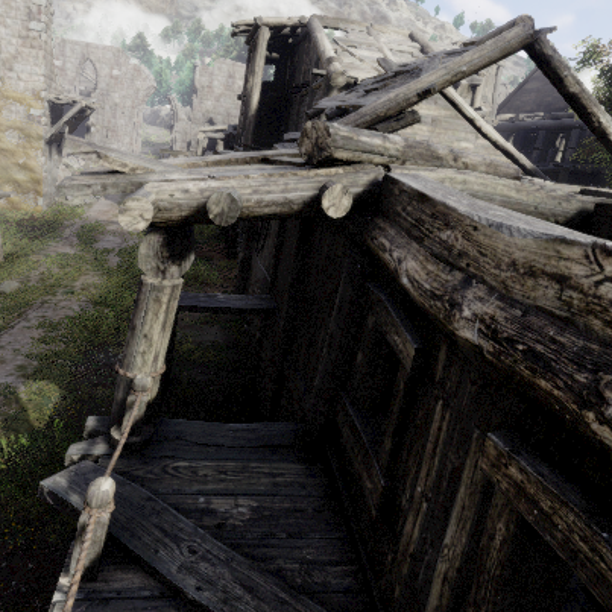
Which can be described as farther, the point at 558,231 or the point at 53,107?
the point at 53,107

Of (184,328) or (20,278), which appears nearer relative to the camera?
(184,328)

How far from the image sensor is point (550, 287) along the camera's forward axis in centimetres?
237

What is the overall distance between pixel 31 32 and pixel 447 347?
2858 cm

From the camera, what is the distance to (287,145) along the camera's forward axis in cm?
1293

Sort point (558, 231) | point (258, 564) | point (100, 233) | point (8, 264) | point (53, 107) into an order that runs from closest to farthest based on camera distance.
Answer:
point (558, 231) → point (258, 564) → point (8, 264) → point (100, 233) → point (53, 107)

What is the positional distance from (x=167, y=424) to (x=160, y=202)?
2570mm

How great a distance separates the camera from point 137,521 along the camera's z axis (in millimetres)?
4172

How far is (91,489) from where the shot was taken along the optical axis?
3.52m

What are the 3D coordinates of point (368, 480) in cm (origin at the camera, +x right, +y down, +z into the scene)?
(50, 140, 414)

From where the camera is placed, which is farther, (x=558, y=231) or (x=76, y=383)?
(x=76, y=383)

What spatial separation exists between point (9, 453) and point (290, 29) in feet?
69.2

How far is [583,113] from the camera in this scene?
10207 mm

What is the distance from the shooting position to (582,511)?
197 cm

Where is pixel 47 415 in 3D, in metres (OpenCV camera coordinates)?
(-4.90, 2.02, 9.22)

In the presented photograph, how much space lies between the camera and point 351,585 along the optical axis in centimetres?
402

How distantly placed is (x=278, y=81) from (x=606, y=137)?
18564 mm

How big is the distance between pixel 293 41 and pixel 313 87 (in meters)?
6.88

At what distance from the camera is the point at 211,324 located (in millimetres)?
14752

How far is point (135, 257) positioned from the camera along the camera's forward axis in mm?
20777

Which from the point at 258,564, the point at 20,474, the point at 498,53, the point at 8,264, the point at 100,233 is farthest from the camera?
the point at 100,233

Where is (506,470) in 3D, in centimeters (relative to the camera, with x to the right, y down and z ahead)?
(93, 75, 239)

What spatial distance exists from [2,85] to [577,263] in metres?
29.4
